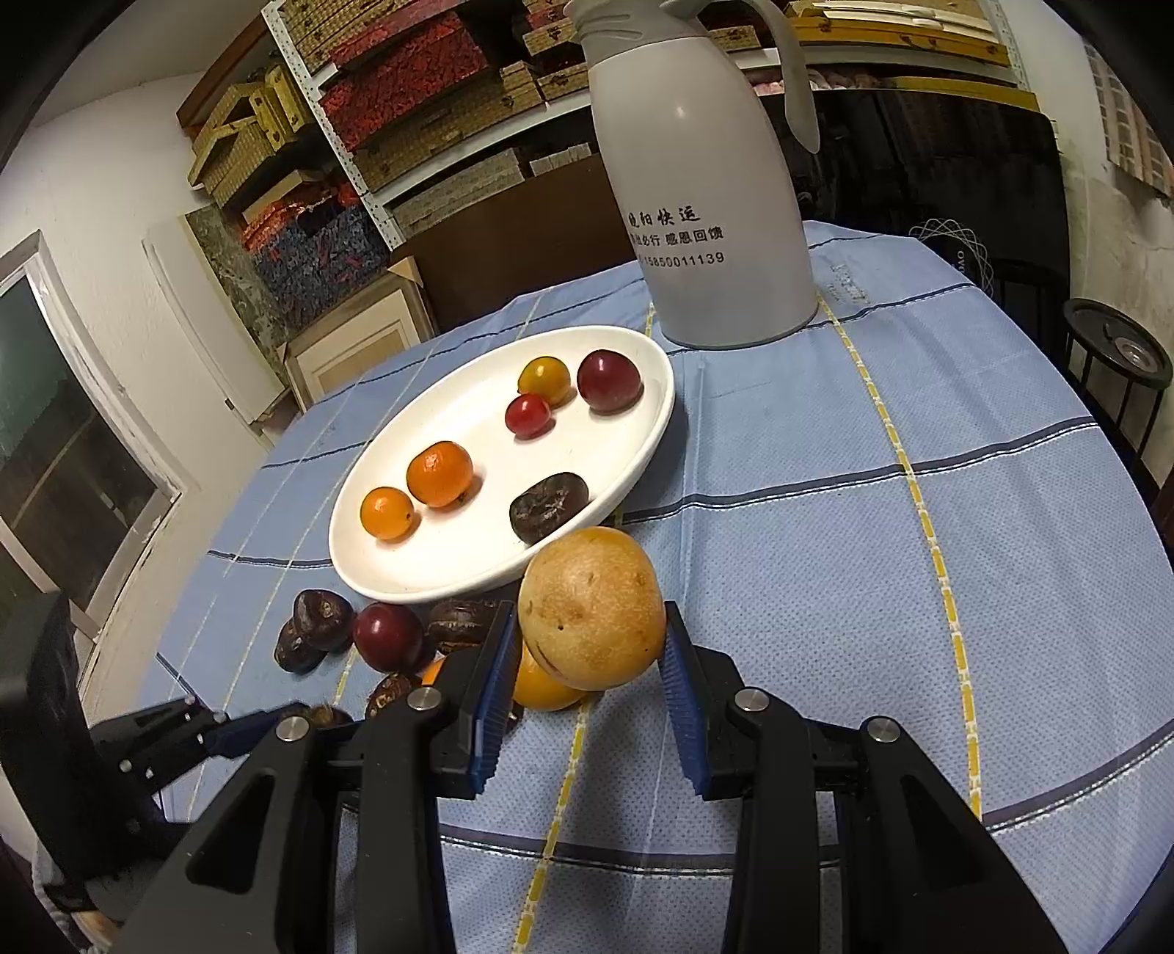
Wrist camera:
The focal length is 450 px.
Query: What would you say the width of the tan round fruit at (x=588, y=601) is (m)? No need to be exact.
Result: 0.04
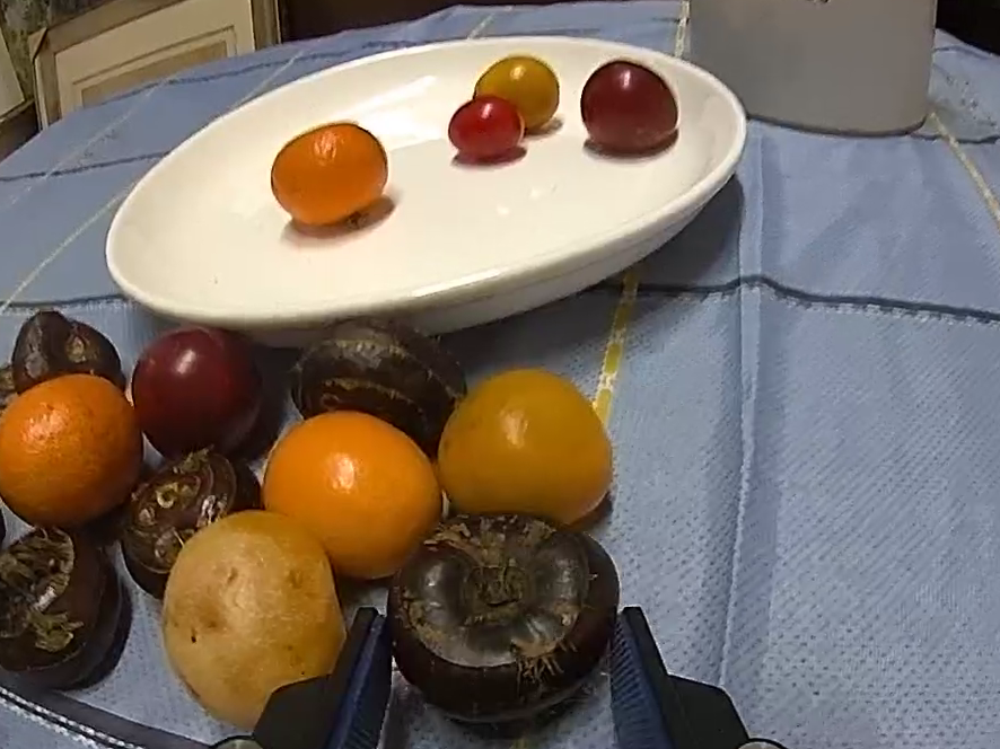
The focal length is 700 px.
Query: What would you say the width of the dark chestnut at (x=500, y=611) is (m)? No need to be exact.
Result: 0.04
